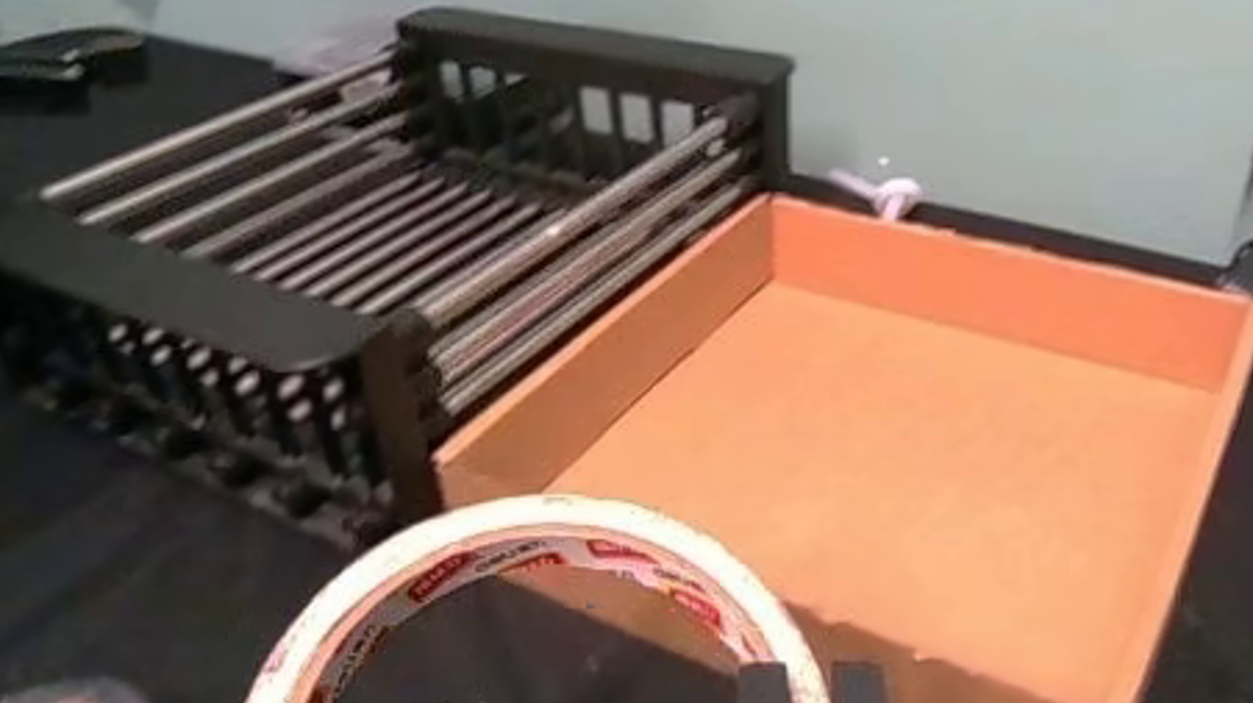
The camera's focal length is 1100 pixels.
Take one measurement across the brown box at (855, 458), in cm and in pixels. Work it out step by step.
Physical size ≈ 19.9 cm
Edge pixels: (554, 360), (1182, 566)
Size in pixels = √((1182 - 554)² + (566 - 360)²) = 661 px
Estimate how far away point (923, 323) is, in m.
0.44
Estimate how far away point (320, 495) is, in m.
0.35
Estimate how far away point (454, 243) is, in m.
0.50
